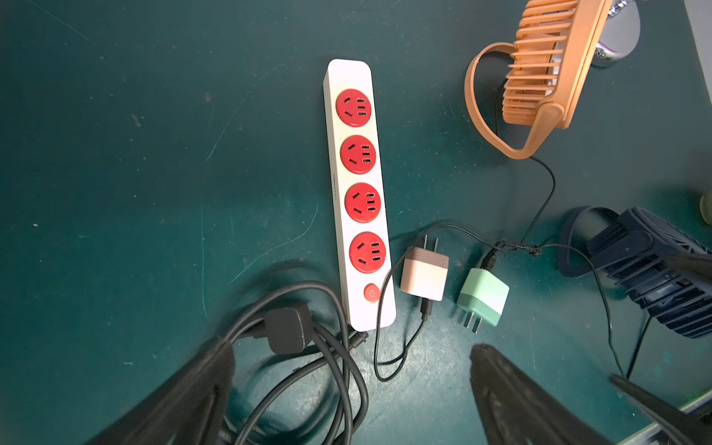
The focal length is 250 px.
Report the 3D vector pointing from the gripper's fingertips to the orange desk fan. Axes: x right, y down, z forward. Units: m.
Answer:
(0.178, -0.184, 0.142)
Relative to the gripper's fingertips, what are the x, y and z of the cream power strip? Camera axes x right, y down, z forward; units m.
Answer:
(0.006, -0.071, 0.140)
